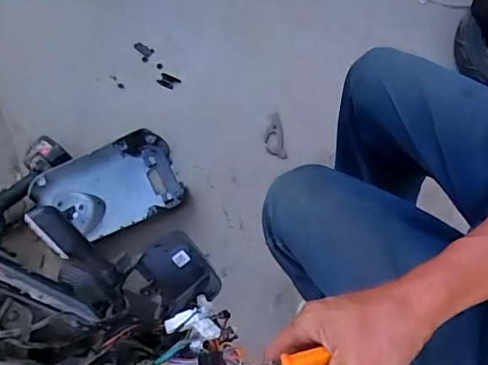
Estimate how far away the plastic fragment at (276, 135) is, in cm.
119.1
